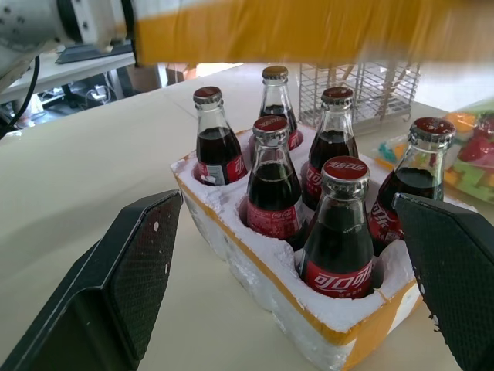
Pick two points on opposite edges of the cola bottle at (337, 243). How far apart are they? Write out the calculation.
Actual span ≈ 9.6 cm
Opposite edges: (334, 297), (342, 156)
Span in pixels = √((342 − 334)² + (297 − 156)²) = 141 px
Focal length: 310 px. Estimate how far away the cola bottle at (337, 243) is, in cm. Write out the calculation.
Depth = focal length × actual span / span in pixels = 310 × 9.6 / 141 = 21.1 cm
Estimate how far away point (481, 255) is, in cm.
6.5
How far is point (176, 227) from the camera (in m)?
0.096
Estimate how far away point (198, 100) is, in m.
0.281
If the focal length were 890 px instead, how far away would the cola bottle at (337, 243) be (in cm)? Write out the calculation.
Depth = focal length × actual span / span in pixels = 890 × 9.6 / 141 = 60.6 cm
